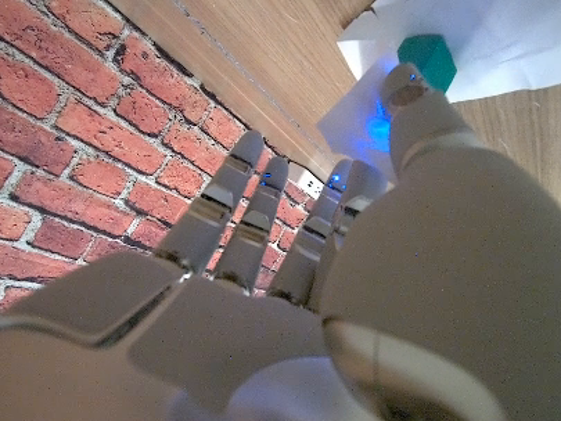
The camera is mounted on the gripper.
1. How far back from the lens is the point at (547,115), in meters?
0.152 m.
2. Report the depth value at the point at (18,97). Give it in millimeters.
509 mm.
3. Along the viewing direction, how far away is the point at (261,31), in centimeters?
27.9 cm.
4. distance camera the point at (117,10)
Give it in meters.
0.537 m.
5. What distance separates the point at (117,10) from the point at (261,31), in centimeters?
38.9 cm.
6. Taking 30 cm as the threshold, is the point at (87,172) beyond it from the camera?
Yep.
